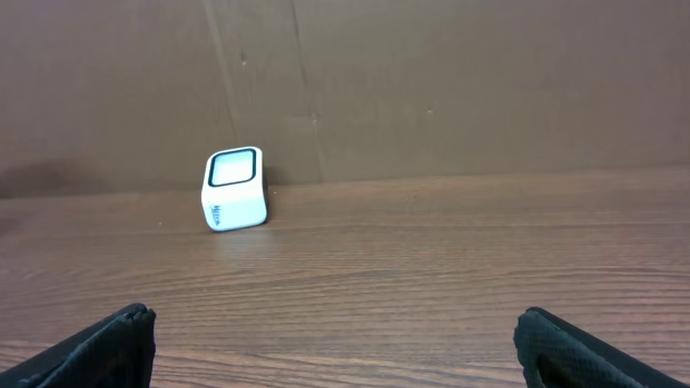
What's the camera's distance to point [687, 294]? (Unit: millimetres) about 323mm
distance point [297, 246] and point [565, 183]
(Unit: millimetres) about 408mm
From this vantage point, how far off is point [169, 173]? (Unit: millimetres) about 720mm
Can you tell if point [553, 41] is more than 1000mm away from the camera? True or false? false
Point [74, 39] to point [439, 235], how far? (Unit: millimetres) about 704mm
